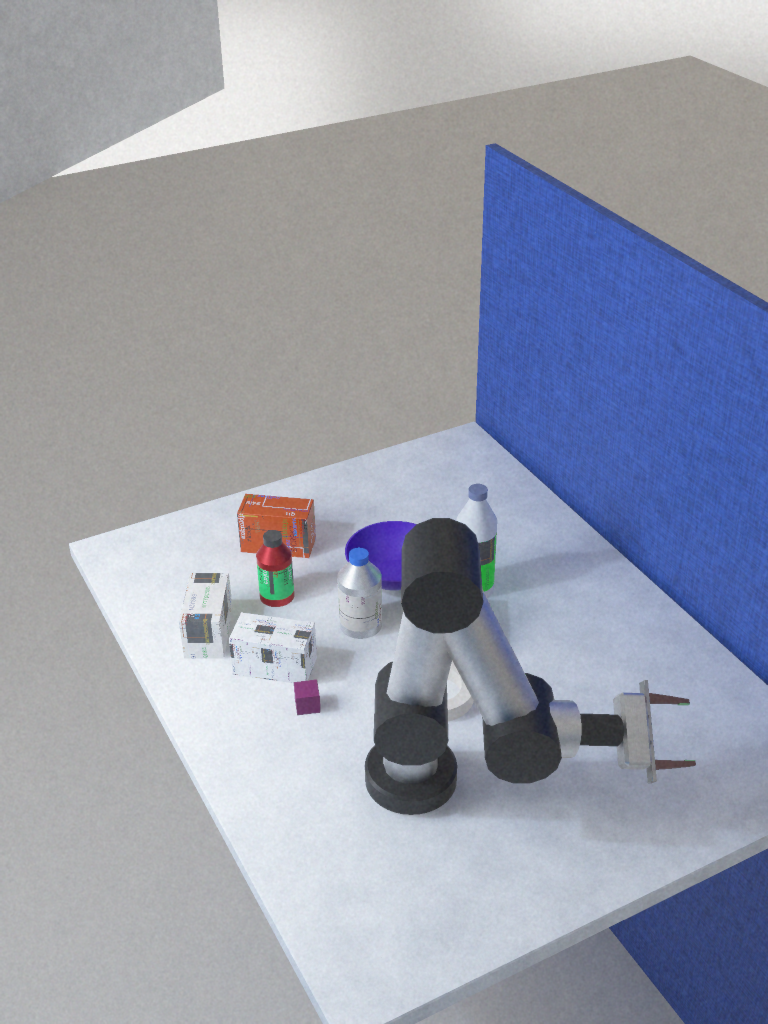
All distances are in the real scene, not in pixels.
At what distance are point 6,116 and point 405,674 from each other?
15.959ft

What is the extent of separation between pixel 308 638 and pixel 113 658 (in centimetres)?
157.5

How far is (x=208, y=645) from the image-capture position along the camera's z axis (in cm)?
195.9

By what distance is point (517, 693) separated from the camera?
1.595 metres

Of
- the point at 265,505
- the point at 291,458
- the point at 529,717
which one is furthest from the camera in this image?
the point at 291,458

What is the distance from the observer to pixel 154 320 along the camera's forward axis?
191.98 inches

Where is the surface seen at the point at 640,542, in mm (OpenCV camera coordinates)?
(430, 51, 2131)

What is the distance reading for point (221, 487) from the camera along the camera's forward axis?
3972 mm

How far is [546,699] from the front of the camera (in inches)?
64.86

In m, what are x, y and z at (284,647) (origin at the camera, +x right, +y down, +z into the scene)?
(-0.148, 0.201, 1.888)

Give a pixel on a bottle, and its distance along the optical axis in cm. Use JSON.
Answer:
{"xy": [360, 596], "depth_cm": 195.7}

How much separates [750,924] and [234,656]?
3.313 ft

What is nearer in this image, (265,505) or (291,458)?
(265,505)

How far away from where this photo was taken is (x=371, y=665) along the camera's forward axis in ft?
6.428

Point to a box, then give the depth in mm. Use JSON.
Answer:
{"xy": [273, 648], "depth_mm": 1894}

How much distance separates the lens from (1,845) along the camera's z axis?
9.362 feet

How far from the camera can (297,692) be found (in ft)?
6.114

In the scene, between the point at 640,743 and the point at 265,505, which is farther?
the point at 265,505

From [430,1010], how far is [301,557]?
86.7 cm
